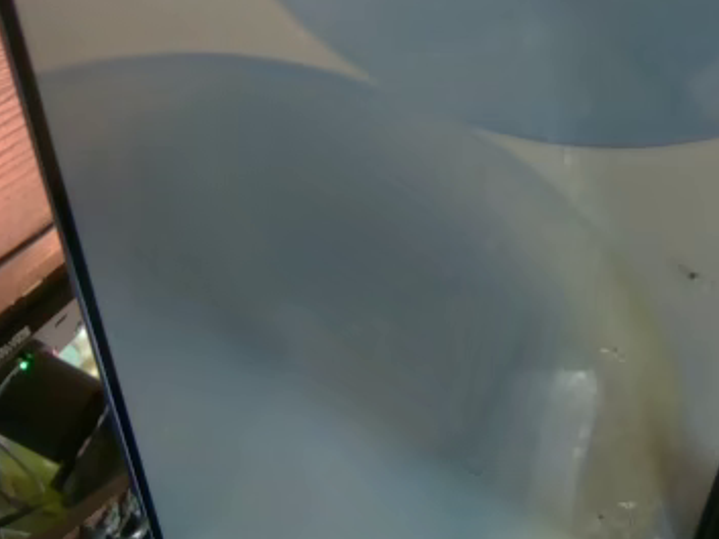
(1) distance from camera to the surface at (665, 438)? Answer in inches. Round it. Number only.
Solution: 3
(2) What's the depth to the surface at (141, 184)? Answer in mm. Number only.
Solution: 73
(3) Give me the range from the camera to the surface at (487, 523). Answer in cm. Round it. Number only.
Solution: 9
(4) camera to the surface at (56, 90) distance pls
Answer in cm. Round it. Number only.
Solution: 7
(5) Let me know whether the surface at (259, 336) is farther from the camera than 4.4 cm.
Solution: Yes
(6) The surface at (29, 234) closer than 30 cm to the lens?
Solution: No
